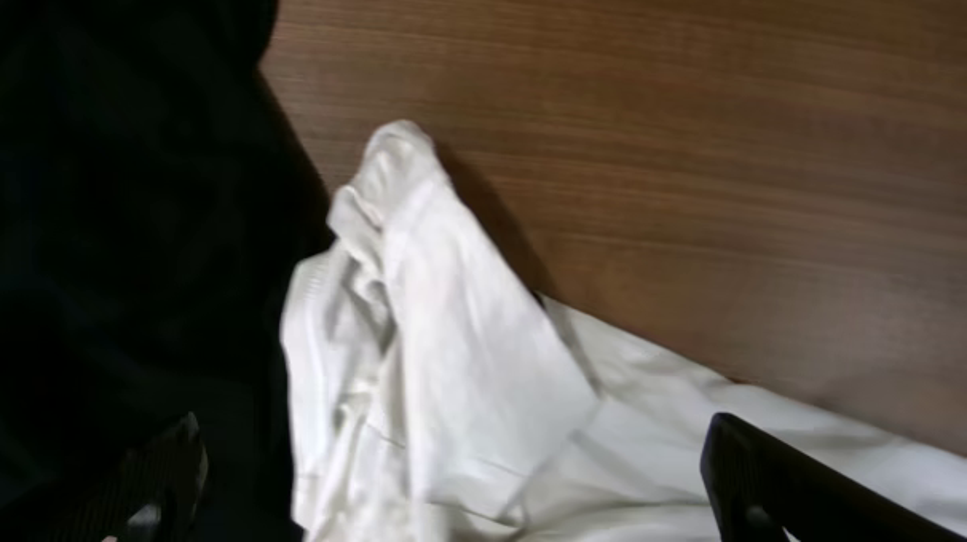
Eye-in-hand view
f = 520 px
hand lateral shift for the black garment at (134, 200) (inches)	6.5 to the left
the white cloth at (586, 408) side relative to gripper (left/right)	right
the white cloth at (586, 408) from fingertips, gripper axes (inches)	2.7 to the right, then 4.8 down, then 5.5 forward
